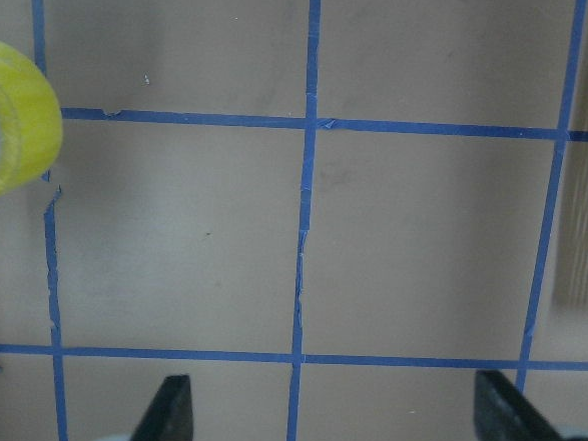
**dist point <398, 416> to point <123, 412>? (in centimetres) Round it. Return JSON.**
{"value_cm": 29}

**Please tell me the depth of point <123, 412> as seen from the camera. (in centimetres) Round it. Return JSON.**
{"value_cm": 49}

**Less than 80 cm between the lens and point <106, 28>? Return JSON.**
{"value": true}

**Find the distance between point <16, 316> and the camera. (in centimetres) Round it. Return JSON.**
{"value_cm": 47}

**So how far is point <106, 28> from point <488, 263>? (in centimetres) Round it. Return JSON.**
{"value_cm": 42}

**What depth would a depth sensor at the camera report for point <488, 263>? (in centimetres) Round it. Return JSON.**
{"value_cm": 46}

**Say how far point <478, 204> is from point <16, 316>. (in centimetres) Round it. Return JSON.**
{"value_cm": 47}

